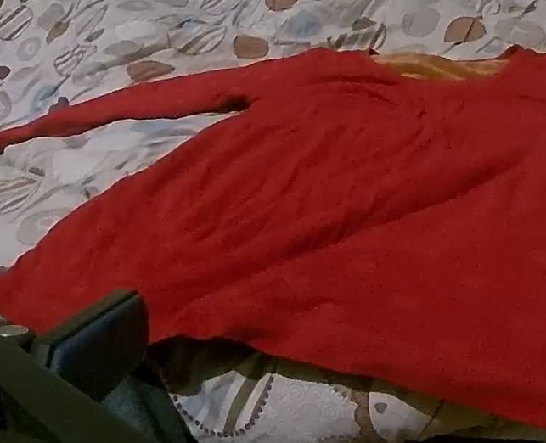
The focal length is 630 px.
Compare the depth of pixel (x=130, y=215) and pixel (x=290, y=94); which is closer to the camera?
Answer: pixel (x=130, y=215)
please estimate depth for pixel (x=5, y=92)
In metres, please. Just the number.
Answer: 0.874
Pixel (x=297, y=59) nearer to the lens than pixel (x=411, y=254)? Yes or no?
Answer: No
